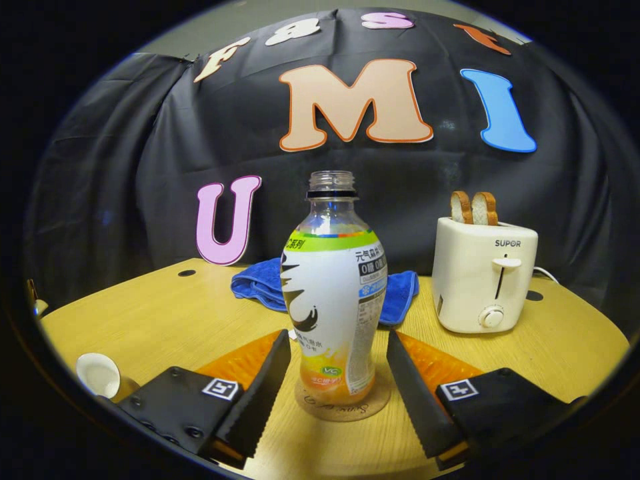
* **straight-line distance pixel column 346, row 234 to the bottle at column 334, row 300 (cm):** 4.0
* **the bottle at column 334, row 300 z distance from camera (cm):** 10.8
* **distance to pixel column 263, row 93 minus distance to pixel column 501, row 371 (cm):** 51.1
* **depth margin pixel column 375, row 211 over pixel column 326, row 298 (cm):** 41.0
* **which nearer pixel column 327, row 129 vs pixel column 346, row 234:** pixel column 346, row 234
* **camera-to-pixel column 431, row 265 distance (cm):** 49.5
